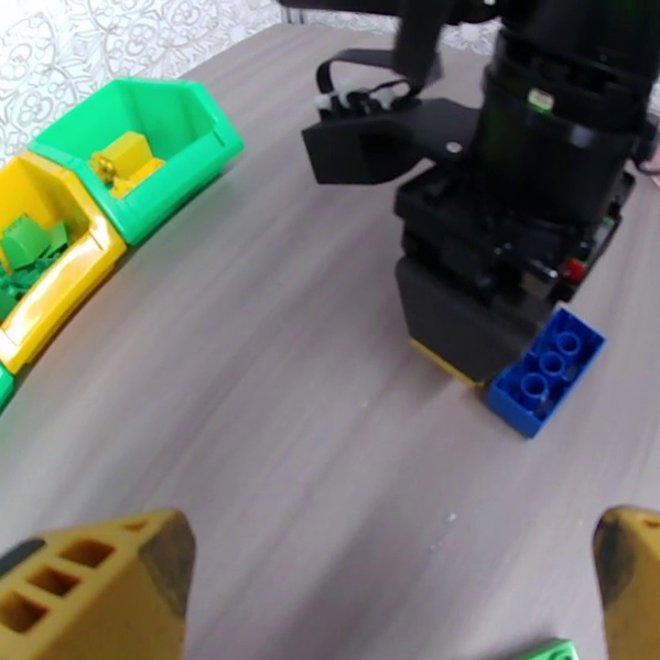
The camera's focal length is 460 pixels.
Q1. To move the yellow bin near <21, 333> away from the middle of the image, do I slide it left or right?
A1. Left

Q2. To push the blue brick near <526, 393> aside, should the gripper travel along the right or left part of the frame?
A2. Right

